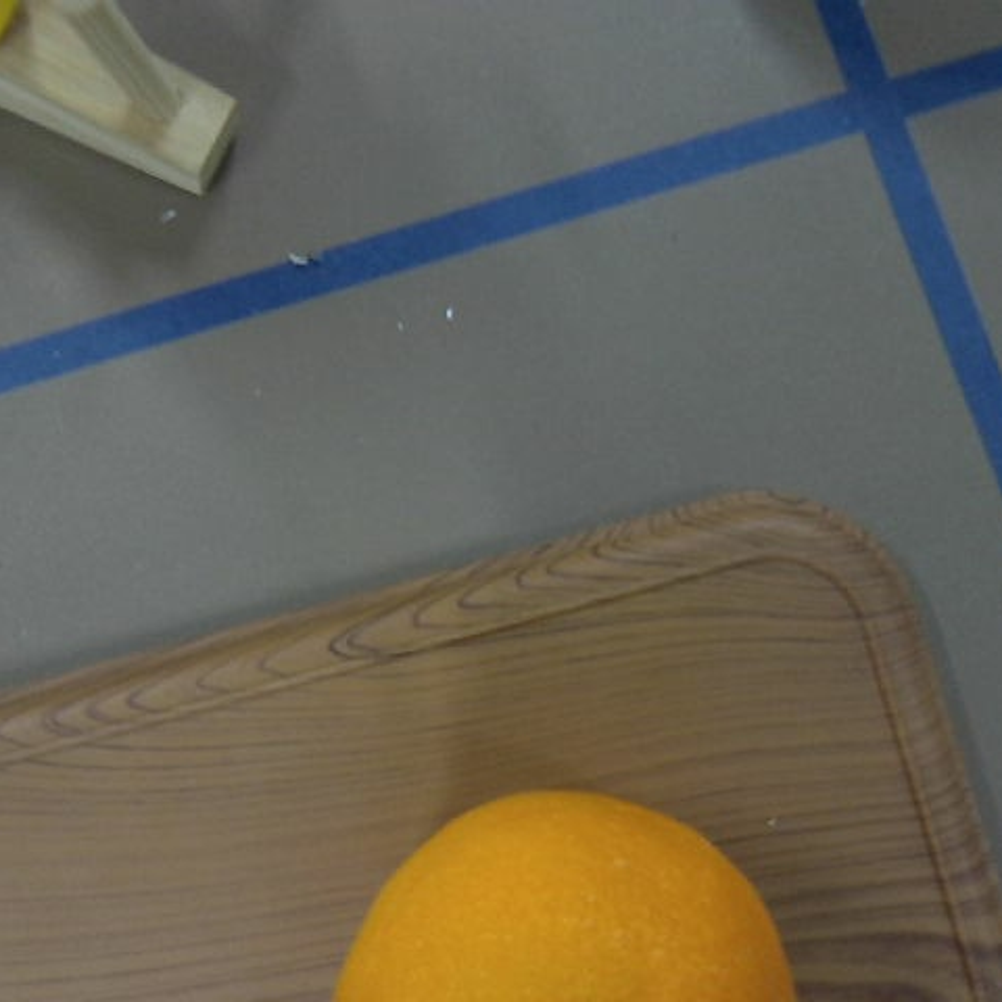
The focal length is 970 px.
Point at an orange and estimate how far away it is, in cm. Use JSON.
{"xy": [554, 896], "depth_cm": 14.4}
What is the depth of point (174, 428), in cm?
21.2
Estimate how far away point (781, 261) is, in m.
0.214
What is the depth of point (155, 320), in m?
0.215
